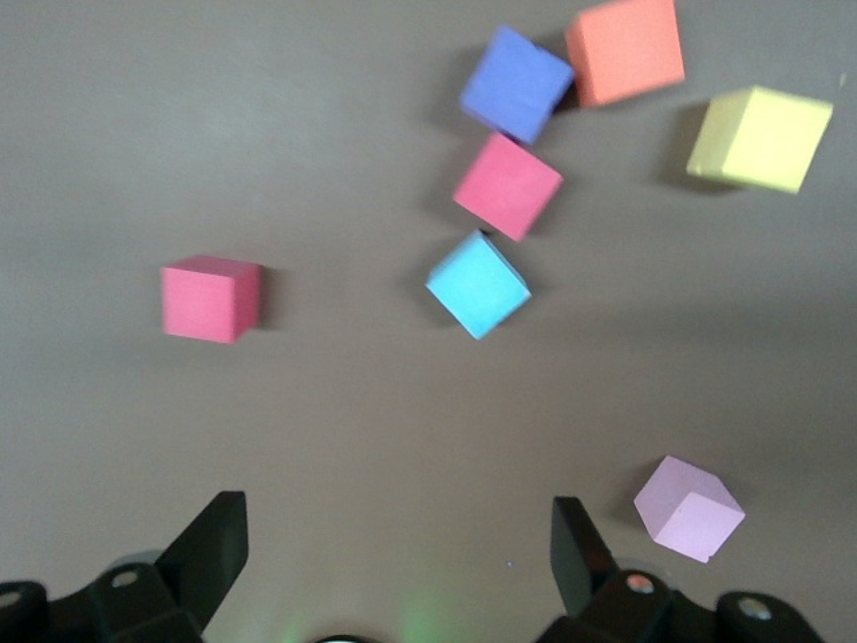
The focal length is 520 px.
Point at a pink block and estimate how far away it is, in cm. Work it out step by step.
Pixel: (209, 294)
Opposite edges: (162, 296), (257, 302)
Span in pixels = √((257 - 162)² + (302 - 296)²) = 95 px
Real span ≈ 7.8 cm
Distance = focal length · real span / span in pixels = 520 · 7.8 / 95 = 42.7 cm
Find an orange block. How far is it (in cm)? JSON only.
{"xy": [623, 43], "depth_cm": 36.1}
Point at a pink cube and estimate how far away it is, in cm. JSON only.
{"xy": [688, 512], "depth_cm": 47.3}
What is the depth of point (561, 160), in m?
0.442
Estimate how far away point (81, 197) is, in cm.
47.2
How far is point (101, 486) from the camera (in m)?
0.571
